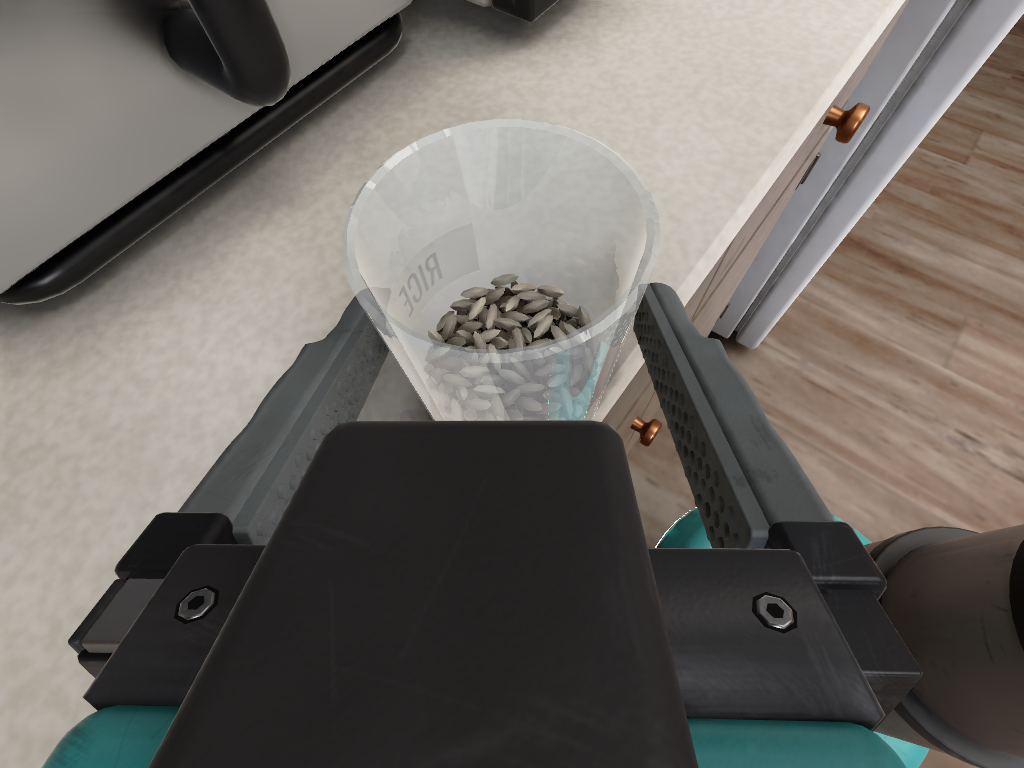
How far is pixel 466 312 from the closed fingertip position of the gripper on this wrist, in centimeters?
2.1

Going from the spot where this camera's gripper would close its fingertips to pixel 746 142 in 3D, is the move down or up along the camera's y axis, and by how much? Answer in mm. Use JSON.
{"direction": "up", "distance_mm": 93}

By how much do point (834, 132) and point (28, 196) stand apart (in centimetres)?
87.9

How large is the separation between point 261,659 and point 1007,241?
1.898 meters

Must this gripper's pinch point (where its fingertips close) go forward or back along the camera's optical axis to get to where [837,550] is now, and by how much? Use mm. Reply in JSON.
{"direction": "back", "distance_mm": 94}

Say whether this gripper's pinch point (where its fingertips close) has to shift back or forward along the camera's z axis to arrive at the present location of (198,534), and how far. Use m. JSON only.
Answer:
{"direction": "back", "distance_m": 0.090}

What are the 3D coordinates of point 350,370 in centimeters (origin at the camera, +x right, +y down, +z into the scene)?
(-4.1, -0.3, 12.6)

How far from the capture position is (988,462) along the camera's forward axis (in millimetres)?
1062

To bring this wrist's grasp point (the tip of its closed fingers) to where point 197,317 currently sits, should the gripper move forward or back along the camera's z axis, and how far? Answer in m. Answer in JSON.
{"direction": "forward", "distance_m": 0.042}

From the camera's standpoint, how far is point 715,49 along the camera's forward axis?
0.902 feet

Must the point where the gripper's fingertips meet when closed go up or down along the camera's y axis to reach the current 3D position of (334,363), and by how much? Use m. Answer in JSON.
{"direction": "down", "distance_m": 0.020}

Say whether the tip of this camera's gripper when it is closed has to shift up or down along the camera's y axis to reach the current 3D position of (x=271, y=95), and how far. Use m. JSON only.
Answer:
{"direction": "up", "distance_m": 0.078}

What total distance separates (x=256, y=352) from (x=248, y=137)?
11.1 centimetres

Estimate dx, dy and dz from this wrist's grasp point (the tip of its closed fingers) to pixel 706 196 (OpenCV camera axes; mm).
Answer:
(89, -61, 60)

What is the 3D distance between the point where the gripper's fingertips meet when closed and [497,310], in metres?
0.010

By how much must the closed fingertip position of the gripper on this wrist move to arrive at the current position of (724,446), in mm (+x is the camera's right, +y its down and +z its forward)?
(40, 38, -72)

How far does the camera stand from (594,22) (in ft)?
0.954

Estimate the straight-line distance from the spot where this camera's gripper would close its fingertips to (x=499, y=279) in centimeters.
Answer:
1.4

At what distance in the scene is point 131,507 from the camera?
0.570 feet

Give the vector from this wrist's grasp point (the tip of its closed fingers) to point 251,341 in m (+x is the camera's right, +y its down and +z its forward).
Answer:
(-0.107, 0.008, 0.036)
